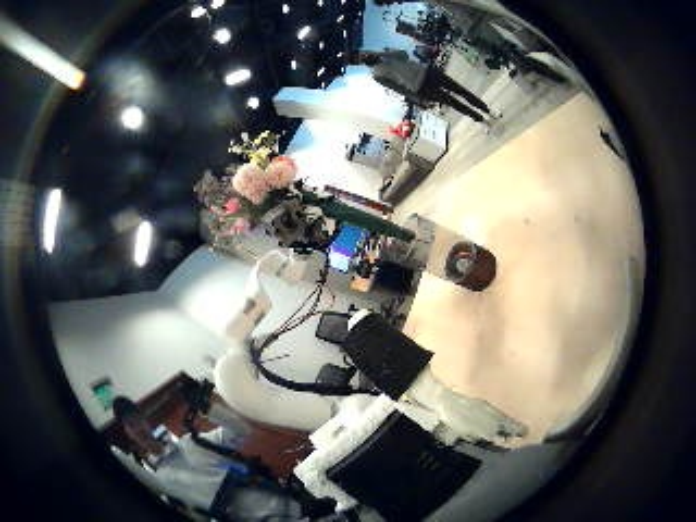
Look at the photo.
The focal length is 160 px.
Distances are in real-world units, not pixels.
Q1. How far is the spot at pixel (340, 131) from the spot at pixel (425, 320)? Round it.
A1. 536 cm

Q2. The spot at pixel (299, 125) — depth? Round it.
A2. 408 cm

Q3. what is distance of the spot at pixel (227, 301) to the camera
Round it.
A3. 192 cm

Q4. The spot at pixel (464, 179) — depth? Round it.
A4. 53 cm

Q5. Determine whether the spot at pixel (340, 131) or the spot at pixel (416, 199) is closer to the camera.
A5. The spot at pixel (416, 199)

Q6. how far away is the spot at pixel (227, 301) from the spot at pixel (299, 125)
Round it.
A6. 515 cm

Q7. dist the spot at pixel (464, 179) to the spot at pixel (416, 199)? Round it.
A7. 267 cm

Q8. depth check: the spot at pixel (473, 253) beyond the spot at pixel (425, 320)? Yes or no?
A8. No

